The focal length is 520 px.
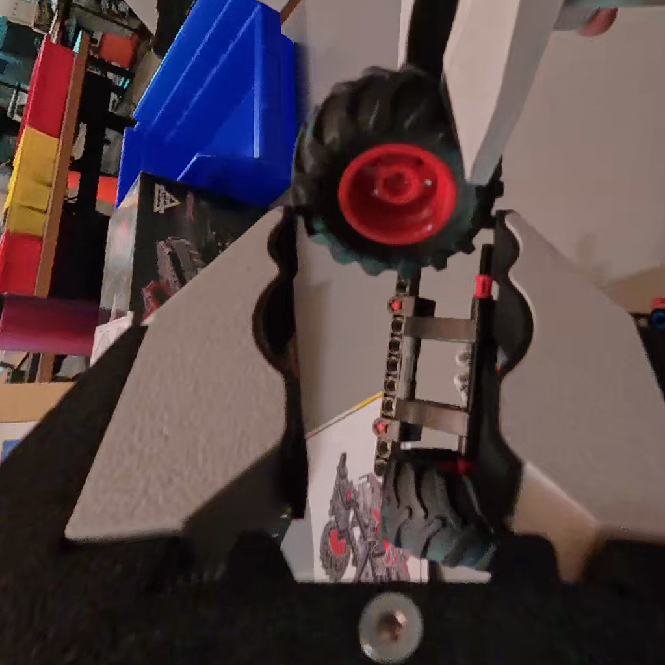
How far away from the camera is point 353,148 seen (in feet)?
0.394

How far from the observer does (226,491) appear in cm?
7.1

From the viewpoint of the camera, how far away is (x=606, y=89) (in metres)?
0.247

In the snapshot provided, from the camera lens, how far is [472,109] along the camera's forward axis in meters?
0.105

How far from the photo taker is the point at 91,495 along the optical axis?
2.87 inches

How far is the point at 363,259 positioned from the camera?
0.140 metres

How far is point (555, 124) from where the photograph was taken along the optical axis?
0.272 m

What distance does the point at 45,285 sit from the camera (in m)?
1.724

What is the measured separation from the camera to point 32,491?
0.244 ft
